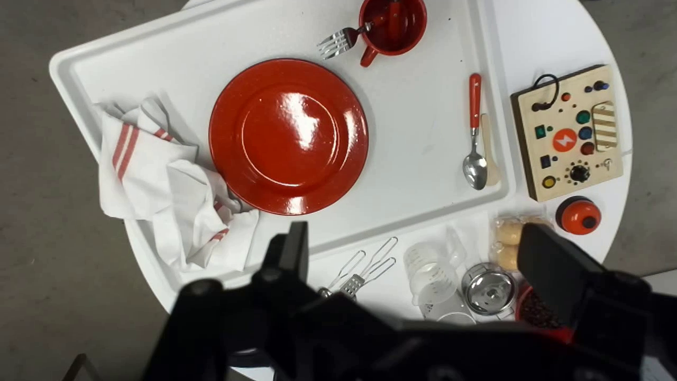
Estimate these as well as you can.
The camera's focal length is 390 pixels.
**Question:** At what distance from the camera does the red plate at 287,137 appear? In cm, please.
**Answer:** 63.9cm

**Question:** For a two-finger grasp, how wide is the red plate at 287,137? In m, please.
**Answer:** 0.254m

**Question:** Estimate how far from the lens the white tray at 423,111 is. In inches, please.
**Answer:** 25.0in

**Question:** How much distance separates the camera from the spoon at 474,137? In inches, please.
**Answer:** 25.5in

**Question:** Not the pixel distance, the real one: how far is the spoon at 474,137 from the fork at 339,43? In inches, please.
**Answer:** 11.6in

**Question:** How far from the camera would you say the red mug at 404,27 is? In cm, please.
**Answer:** 55.4cm

